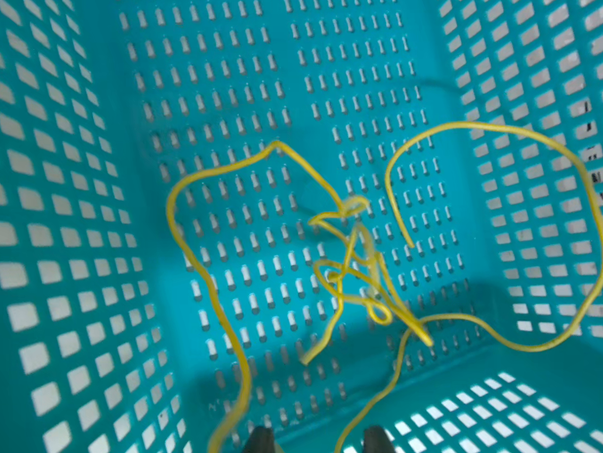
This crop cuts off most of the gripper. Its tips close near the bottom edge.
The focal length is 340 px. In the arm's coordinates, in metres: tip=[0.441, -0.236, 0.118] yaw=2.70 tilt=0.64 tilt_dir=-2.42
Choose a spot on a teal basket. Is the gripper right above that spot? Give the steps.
Teal basket: at (45, 77)
Going straight down, the gripper lands at: (264, 372)
Gap right in the picture: about -0.091 m
Gap up in the picture: about 0.114 m
Picture right, in the arm's axes = (cos(yaw), sin(yaw)) = (cos(2.70), sin(2.70)) = (-0.904, 0.427)
Picture up, in the arm's axes = (-sin(yaw), cos(yaw)) = (-0.427, -0.904)
Move = gap right * picture right + gap up * picture up = -0.091 * (-0.904, 0.427) + 0.114 * (-0.427, -0.904) = (0.034, -0.142) m
Goal = tip + move = (0.441, -0.236) + (0.034, -0.142) = (0.475, -0.378) m
Distance to move = sqrt(0.034^2 + (-0.142)^2) = 0.146 m
Lined up (within 0.02 m)? 0.146 >= 0.02, so no
